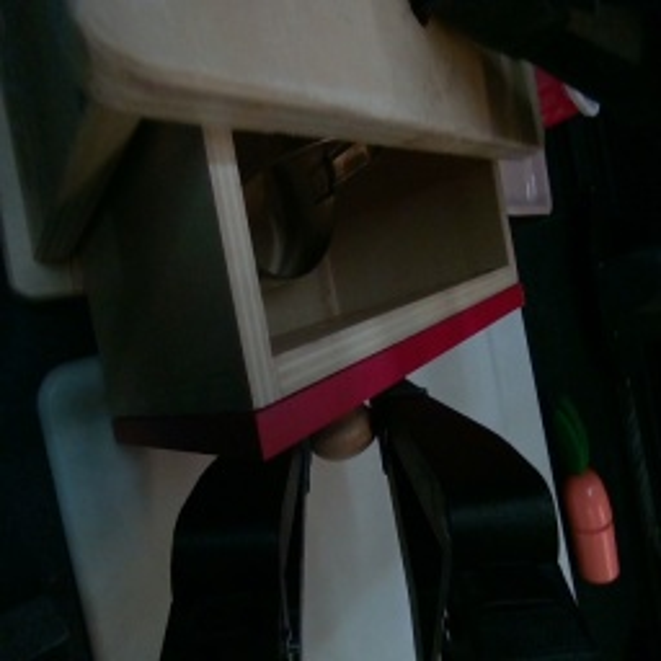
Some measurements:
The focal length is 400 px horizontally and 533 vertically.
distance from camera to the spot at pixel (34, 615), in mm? 124 millimeters
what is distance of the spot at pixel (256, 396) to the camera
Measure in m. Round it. 0.07 meters
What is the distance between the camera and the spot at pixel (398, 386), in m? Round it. 0.12 meters
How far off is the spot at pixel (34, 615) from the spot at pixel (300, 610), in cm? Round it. 9 centimeters
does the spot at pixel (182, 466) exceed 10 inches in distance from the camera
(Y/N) N
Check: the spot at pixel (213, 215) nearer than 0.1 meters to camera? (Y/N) Y
